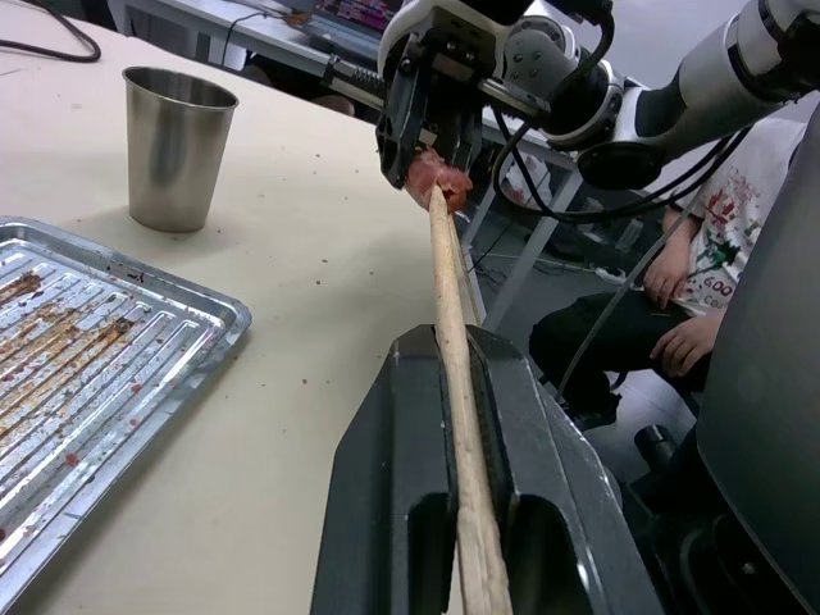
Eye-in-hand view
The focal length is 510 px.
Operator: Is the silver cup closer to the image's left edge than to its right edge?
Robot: yes
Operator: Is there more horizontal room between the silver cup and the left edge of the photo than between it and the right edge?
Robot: no
